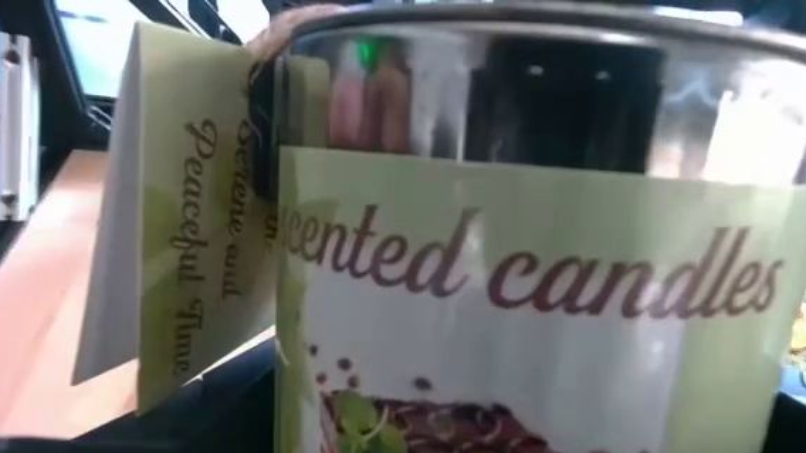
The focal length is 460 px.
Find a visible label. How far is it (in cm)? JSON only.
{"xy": [535, 314], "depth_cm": 5.1}
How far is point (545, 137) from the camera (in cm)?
4.7
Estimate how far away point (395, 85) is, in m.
0.050
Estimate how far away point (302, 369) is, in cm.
6.2
